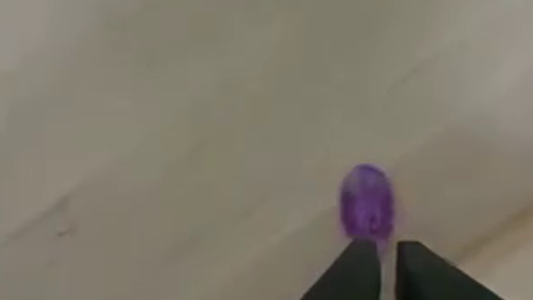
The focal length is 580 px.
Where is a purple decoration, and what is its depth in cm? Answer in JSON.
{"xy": [368, 189], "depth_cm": 15.7}
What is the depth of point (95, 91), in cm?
15.5
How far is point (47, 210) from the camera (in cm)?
15.9
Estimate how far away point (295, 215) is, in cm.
15.9
